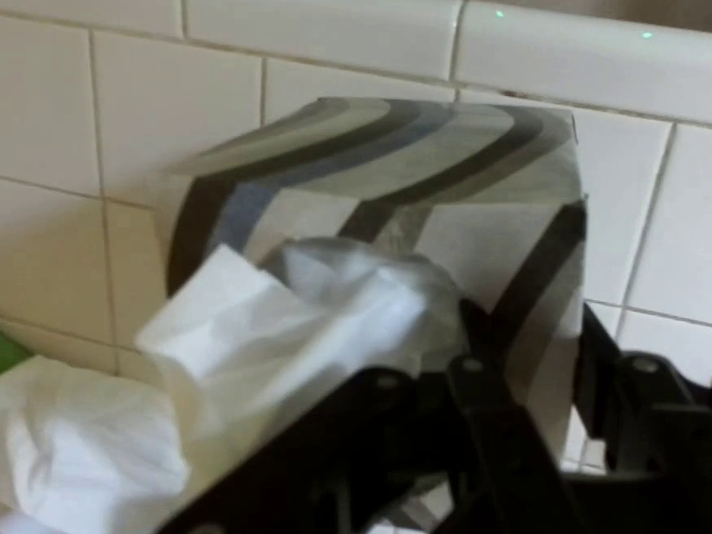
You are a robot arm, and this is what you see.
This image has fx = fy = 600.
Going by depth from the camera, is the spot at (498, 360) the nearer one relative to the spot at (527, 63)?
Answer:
Yes.
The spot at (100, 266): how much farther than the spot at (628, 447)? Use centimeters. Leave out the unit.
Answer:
31.3
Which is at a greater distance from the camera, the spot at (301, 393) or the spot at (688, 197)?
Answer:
spot at (688, 197)
